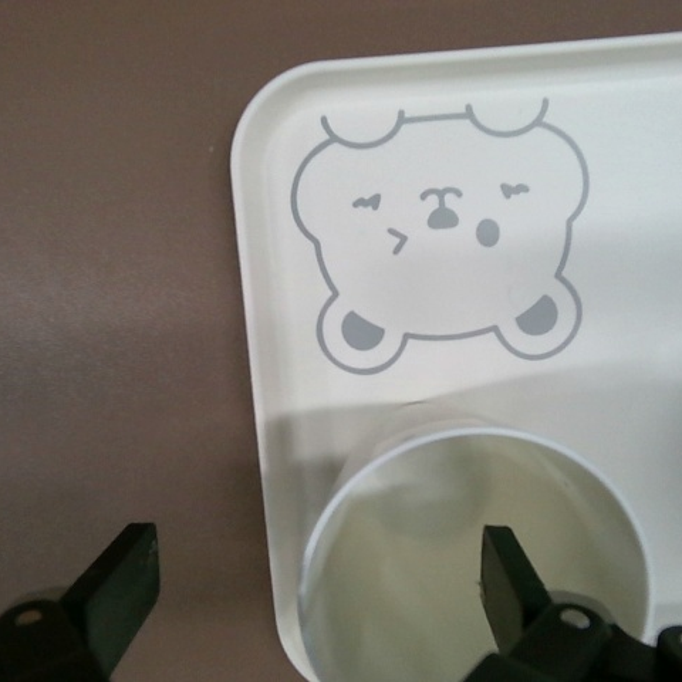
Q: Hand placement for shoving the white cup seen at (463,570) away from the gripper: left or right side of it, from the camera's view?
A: left
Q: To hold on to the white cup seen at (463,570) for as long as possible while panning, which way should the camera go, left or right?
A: right
